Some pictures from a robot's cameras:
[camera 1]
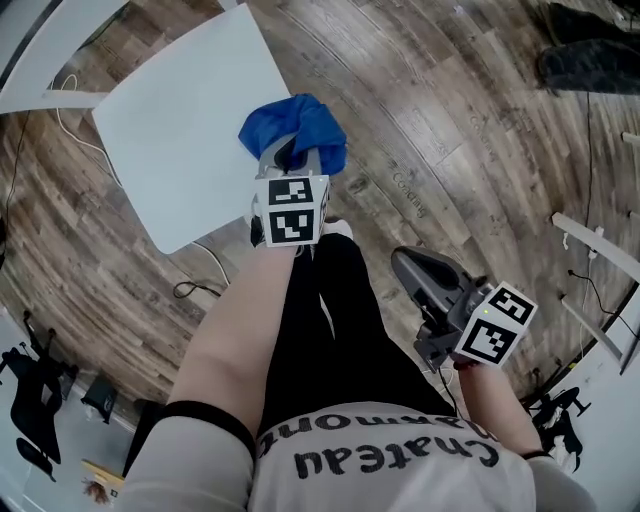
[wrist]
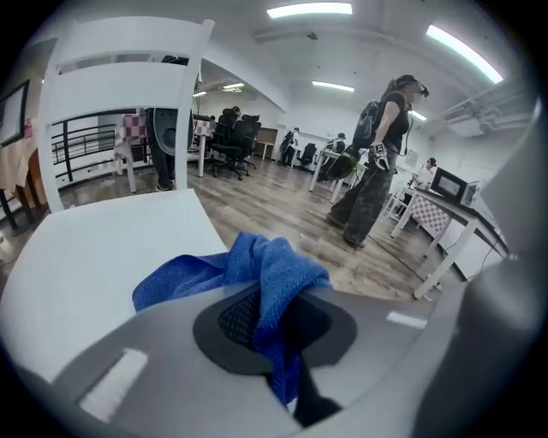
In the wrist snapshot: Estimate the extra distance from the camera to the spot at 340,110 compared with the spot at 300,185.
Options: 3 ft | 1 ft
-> 3 ft
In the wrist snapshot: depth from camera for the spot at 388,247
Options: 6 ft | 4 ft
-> 4 ft
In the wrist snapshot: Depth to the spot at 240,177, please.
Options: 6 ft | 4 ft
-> 6 ft
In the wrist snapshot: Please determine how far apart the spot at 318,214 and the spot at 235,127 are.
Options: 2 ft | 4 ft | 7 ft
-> 7 ft
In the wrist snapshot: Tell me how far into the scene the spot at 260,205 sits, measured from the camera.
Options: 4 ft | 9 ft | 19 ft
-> 4 ft
